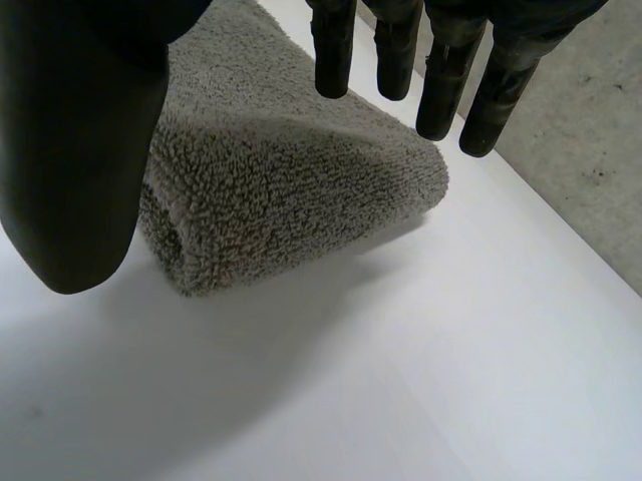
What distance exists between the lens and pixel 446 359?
0.972 ft

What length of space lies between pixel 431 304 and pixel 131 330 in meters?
0.223

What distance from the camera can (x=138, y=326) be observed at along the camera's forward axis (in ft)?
0.684

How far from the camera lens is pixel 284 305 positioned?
0.256 m

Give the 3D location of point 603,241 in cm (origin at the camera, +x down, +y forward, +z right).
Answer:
(0.5, 56.8, 41.5)

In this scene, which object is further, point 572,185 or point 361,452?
point 572,185

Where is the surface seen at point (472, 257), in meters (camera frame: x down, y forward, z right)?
(0.019, 0.385, 0.152)

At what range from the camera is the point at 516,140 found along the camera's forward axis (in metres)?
0.620

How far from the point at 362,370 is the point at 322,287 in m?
0.062

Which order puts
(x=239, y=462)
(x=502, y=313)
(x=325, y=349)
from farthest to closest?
(x=502, y=313)
(x=325, y=349)
(x=239, y=462)

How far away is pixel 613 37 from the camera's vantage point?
1.724 feet

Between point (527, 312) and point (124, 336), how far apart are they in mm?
350

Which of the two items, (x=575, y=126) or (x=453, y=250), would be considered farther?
(x=575, y=126)

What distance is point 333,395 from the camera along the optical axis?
0.237 m

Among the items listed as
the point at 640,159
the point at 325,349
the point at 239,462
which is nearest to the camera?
the point at 239,462

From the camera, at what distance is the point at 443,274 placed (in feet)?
1.148

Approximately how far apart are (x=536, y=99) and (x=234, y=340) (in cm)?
59.1

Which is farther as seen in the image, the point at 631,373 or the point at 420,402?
the point at 631,373

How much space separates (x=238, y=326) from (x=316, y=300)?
2.35 inches

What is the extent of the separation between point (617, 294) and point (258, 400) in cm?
51.1

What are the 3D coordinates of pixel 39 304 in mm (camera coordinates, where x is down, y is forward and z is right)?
(33, 193, -137)

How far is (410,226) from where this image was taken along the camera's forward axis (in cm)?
36.1

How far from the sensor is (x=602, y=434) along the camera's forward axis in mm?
326
